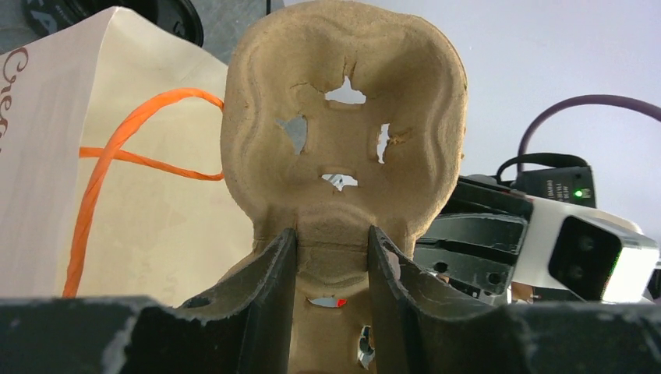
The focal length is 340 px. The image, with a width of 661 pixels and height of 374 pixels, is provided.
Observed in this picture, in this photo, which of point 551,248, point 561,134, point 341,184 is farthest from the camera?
point 561,134

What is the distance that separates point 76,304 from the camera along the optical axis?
33mm

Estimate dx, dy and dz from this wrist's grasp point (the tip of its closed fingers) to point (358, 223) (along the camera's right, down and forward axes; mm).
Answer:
(12, -3, 2)

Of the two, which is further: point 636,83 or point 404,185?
point 636,83

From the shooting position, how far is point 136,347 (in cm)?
3.5

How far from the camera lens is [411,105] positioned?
0.161m

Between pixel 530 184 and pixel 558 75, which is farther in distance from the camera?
pixel 558 75

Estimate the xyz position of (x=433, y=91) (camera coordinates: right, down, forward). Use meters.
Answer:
(0.043, -0.043, 0.151)

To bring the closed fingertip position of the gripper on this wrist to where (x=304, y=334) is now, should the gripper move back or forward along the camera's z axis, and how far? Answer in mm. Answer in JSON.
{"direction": "forward", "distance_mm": 23}

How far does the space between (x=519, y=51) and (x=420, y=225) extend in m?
0.652

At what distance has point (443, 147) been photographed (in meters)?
0.149

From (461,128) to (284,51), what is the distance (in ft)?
0.285

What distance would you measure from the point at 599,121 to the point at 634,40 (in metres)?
0.145

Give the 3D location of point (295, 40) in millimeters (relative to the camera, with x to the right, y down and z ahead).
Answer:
(-18, -66, 152)

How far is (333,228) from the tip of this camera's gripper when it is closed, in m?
0.002

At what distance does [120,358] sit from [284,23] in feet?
0.475

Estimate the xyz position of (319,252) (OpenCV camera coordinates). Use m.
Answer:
(-0.007, 0.029, 0.153)

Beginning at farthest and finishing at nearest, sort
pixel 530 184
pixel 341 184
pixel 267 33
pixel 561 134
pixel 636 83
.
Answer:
pixel 561 134
pixel 636 83
pixel 530 184
pixel 341 184
pixel 267 33

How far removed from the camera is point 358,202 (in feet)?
0.538

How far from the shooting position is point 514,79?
67.2cm

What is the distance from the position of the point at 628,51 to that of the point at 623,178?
0.823 feet

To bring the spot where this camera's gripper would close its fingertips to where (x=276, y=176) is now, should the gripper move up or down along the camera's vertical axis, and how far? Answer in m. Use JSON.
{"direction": "up", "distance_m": 0.024}

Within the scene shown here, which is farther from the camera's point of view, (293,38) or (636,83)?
(636,83)

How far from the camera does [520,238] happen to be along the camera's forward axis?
0.204m

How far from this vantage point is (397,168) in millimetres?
166

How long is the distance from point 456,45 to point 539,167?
47.1cm

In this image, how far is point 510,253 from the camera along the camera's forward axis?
0.688ft
